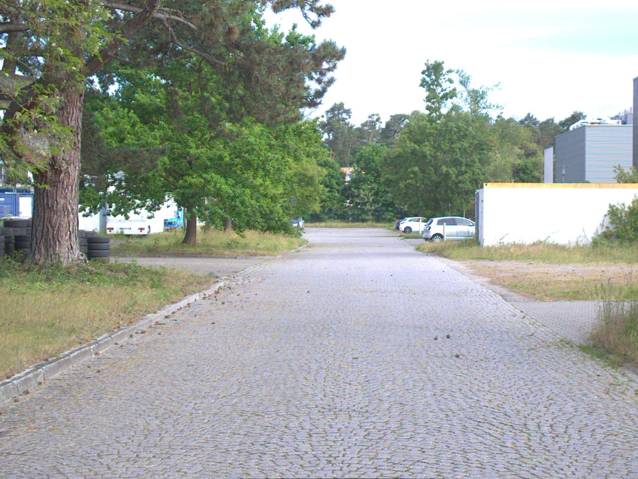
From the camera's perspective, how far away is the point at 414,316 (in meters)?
21.4

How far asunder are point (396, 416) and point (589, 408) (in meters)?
1.97

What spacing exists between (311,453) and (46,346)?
619 cm

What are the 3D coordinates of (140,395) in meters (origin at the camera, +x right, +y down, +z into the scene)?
(-1.60, 1.40, 12.33)

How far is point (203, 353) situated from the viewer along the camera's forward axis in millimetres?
16190

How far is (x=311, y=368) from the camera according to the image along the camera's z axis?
1435 centimetres

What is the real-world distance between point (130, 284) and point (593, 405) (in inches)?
584

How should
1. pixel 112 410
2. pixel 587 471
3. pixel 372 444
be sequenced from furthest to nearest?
pixel 112 410 → pixel 372 444 → pixel 587 471

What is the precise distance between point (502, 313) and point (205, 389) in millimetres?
10901

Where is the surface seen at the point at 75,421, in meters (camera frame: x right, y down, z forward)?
(-1.94, 1.44, 10.91)

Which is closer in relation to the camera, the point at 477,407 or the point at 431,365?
the point at 477,407

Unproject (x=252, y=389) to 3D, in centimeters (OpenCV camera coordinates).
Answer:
(-62, 138, 1272)

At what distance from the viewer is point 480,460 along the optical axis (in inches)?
354

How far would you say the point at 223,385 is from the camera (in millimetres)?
12848

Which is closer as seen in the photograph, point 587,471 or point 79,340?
point 587,471

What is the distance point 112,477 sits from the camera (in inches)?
333

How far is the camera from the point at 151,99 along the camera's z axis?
1968 inches

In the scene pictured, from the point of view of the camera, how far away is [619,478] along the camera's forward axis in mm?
8540

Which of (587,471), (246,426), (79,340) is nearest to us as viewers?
(587,471)

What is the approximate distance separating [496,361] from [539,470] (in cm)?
668

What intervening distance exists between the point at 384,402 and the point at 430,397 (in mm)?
565

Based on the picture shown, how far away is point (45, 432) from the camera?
34.6 feet

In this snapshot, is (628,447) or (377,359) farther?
(377,359)
